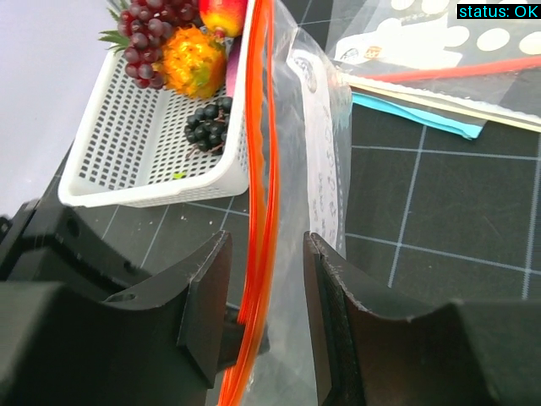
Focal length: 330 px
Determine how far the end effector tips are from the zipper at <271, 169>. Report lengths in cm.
3.9

